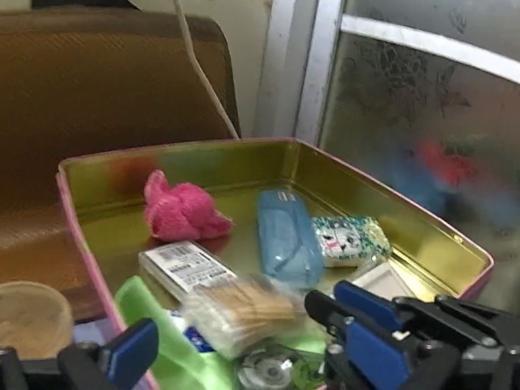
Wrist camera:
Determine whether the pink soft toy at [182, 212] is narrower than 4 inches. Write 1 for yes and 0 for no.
1
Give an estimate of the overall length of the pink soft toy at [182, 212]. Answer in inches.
3 inches.
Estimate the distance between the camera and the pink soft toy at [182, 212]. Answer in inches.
Somewhere near 13 inches.
